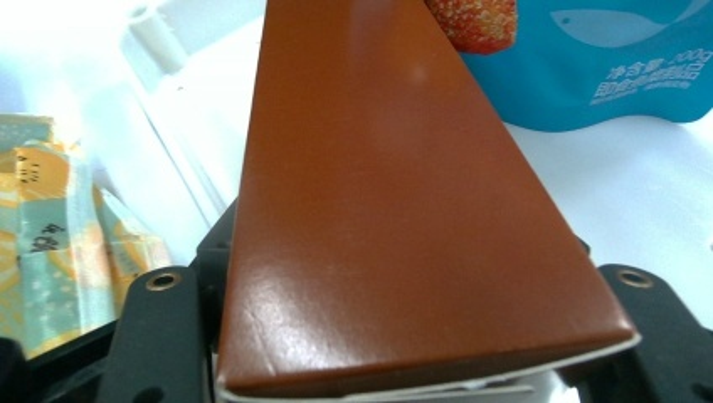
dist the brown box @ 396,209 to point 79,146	6.4in
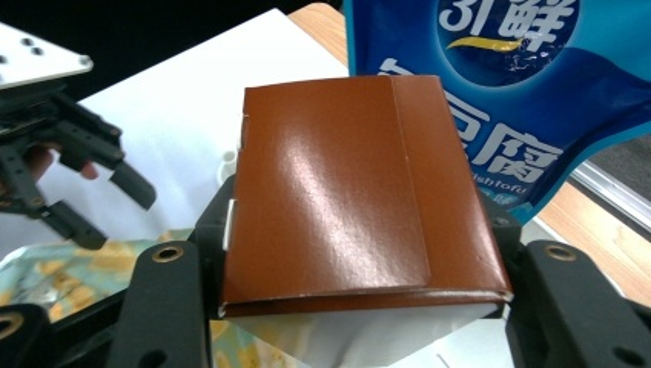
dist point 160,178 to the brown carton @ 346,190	14.1in
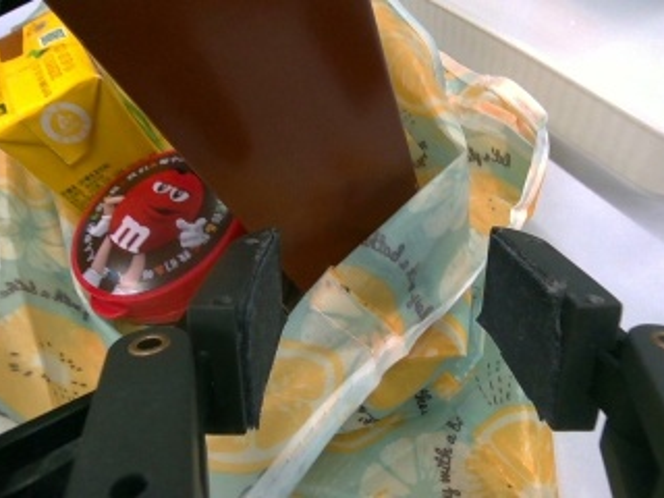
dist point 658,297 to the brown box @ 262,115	6.4in
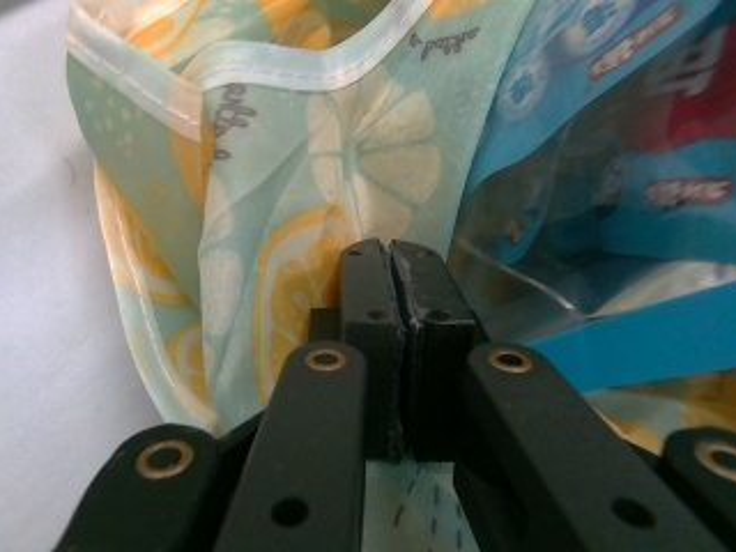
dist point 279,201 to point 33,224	1.9in
